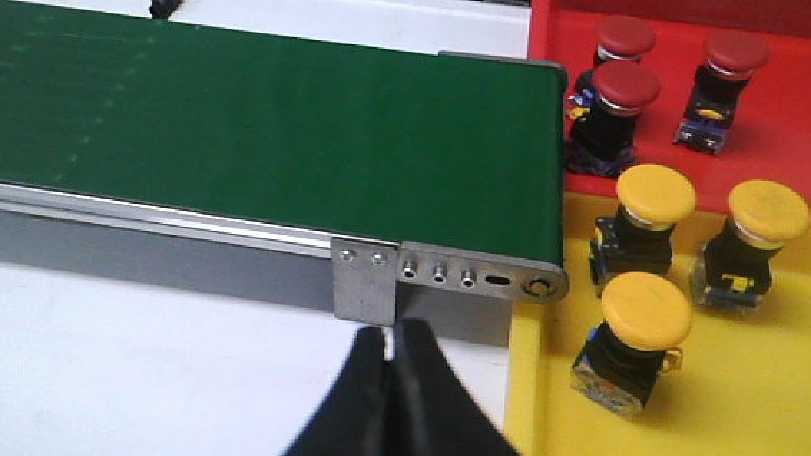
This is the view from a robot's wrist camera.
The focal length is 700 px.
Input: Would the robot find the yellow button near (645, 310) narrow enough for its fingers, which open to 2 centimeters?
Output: No.
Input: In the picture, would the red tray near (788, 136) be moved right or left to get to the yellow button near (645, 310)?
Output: left
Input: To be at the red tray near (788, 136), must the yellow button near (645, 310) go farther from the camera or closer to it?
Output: farther
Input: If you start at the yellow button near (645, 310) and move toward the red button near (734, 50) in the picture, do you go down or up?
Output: up
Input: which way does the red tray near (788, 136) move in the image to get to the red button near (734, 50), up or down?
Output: up
